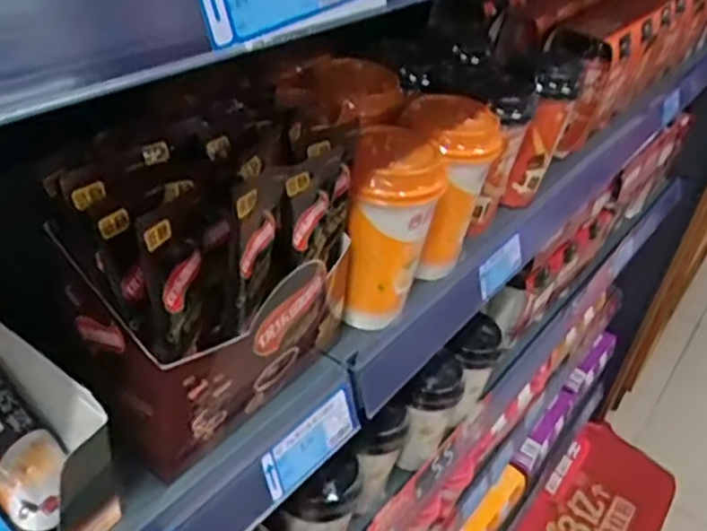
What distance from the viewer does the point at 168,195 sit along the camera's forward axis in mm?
352

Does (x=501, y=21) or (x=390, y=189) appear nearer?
(x=390, y=189)

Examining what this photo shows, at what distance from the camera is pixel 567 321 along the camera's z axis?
113.4 centimetres

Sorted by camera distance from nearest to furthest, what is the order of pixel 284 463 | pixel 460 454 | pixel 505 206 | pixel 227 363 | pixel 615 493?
pixel 227 363, pixel 284 463, pixel 505 206, pixel 460 454, pixel 615 493

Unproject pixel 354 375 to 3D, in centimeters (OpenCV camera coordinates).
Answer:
(0.1, 7.9, 49.5)

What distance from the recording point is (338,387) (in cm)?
48.2

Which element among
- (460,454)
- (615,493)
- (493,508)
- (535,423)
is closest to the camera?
(460,454)

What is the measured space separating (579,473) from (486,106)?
1463 millimetres

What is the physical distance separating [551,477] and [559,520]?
0.124m

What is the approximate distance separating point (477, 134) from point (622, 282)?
1.293 meters

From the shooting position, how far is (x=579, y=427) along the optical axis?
1887 mm

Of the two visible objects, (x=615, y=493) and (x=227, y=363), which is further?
(x=615, y=493)

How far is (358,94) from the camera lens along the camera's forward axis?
55.9cm

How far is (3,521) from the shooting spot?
341 mm

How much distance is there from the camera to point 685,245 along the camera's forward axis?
1.806m

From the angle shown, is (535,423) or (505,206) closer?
(505,206)

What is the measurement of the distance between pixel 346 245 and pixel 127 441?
0.182m

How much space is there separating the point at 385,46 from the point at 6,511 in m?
0.476

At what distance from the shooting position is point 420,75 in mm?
624

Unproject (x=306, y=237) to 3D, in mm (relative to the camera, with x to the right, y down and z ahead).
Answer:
(-27, -16, 400)

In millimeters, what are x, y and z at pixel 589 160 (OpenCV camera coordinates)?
(337, -151, 991)

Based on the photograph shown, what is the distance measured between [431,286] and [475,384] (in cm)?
24.7

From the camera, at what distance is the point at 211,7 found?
0.231 metres
